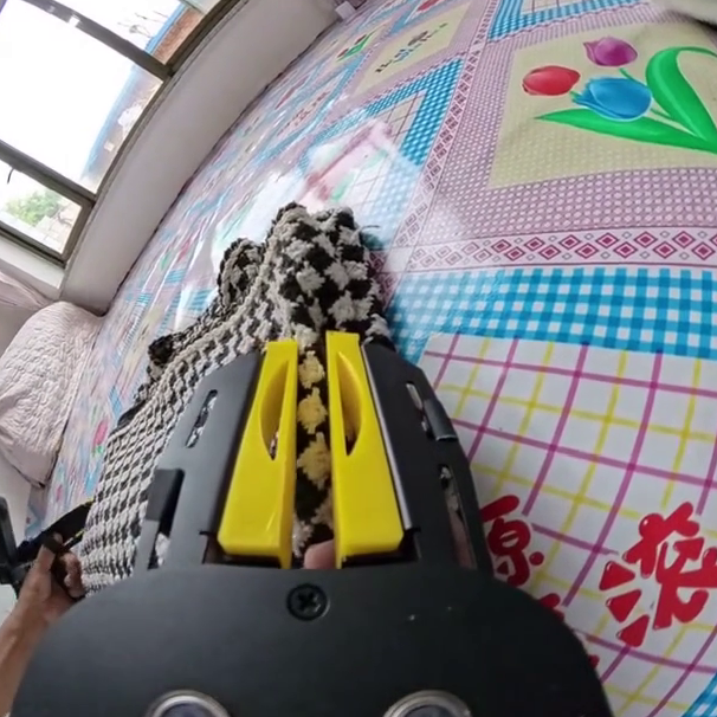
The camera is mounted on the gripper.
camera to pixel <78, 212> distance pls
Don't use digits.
one thousand three hundred sixteen millimetres
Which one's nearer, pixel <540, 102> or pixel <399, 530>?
pixel <399, 530>
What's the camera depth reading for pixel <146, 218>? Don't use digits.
one thousand three hundred thirty-five millimetres
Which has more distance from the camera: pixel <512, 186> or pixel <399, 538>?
pixel <512, 186>
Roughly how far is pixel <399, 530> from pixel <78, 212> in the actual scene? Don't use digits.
two thousand one hundred forty-two millimetres
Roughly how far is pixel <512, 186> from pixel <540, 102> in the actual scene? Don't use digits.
seventy-six millimetres
